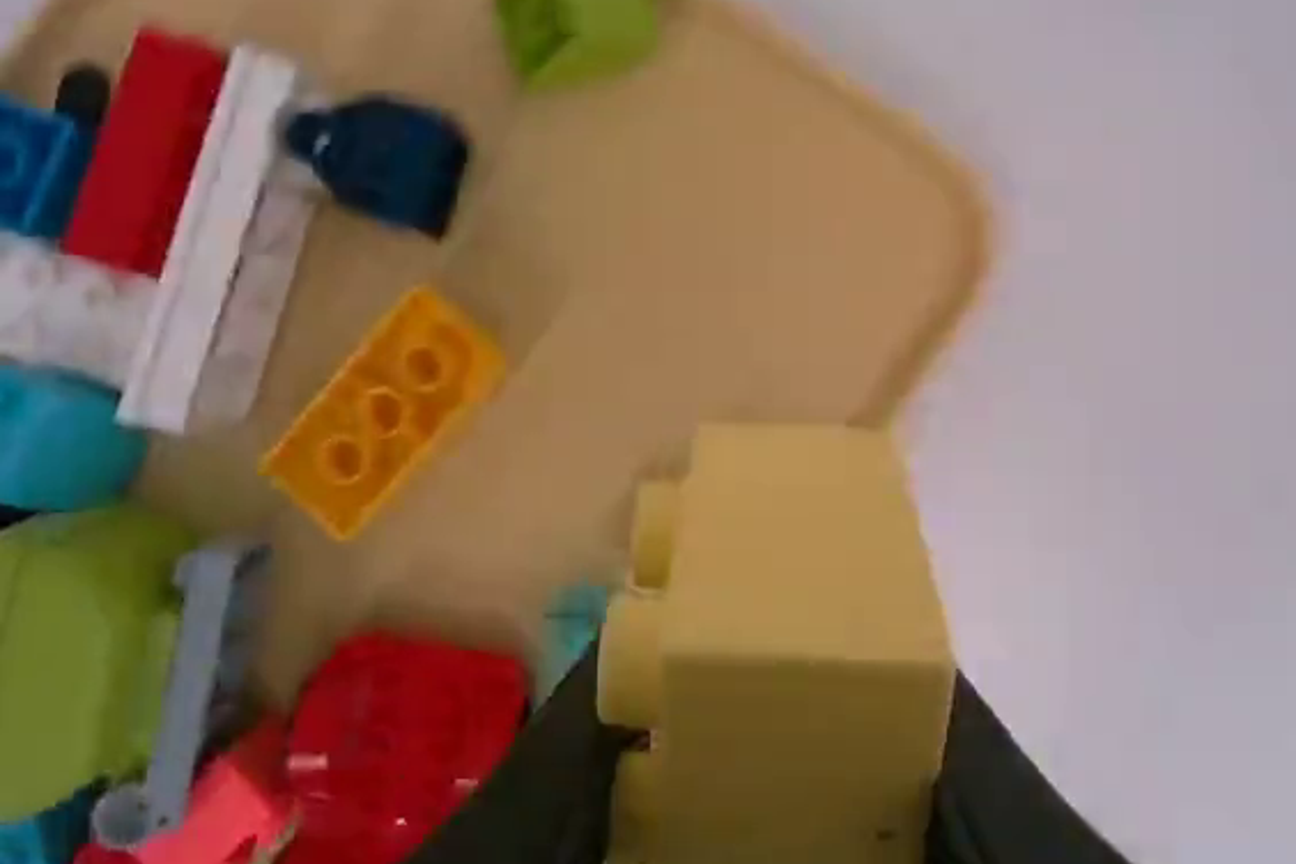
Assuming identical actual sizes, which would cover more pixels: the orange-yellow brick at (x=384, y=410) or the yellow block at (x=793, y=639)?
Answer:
The yellow block.
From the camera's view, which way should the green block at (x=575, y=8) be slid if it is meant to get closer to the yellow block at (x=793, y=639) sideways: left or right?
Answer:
Right.
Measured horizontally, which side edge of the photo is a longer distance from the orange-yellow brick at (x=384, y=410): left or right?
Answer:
Right.
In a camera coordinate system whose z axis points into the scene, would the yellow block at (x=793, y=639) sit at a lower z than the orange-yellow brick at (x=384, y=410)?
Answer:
Yes.
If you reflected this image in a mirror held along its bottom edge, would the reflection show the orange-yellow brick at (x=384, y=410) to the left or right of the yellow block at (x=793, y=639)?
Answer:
Left.
